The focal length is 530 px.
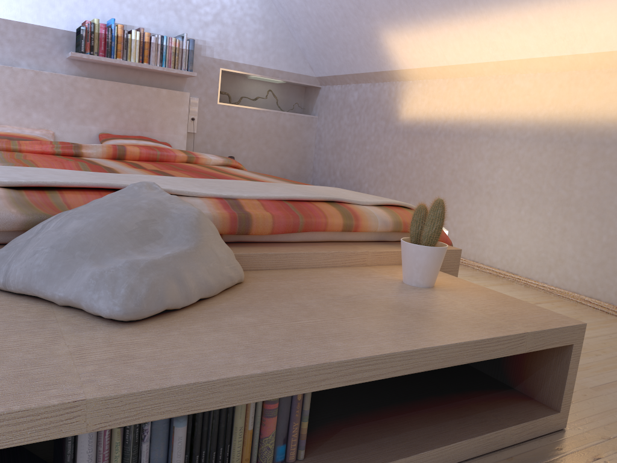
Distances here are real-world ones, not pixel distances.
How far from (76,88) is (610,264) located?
3650 mm

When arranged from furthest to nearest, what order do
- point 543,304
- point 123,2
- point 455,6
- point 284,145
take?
point 284,145
point 123,2
point 455,6
point 543,304

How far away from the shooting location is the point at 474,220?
351 cm

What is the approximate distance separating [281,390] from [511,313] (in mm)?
783

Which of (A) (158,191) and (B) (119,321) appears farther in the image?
(A) (158,191)

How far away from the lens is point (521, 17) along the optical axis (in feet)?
9.60

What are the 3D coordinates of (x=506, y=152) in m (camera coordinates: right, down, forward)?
(1.22, -0.49, 3.30)

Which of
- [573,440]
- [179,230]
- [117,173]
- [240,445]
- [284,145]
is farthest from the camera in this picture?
[284,145]

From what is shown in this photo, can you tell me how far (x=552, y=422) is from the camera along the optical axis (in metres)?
1.43

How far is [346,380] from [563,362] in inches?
29.3

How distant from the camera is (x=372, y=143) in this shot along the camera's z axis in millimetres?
4410

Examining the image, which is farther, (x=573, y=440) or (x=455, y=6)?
(x=455, y=6)

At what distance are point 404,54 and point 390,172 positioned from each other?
0.89 meters

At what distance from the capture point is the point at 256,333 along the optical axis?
109 cm

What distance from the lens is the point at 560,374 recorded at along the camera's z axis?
4.73 ft

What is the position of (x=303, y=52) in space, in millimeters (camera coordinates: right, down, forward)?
(-41, -1631, 4863)

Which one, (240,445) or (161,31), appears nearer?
(240,445)

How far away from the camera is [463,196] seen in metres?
3.59

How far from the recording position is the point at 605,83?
2.78 meters

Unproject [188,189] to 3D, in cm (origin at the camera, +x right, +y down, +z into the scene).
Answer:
(-39, -14, 173)

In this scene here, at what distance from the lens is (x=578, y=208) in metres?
2.90

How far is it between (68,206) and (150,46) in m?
2.99

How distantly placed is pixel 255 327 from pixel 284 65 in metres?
4.07
